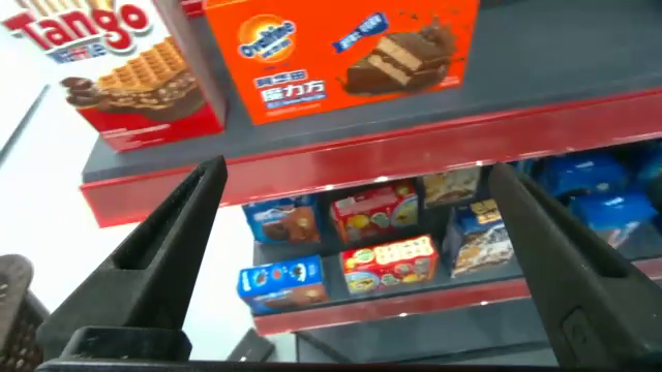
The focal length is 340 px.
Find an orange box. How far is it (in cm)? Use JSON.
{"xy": [364, 52], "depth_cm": 22.4}
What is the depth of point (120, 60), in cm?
20.2
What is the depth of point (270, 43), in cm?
20.9
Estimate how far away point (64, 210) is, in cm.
149.9
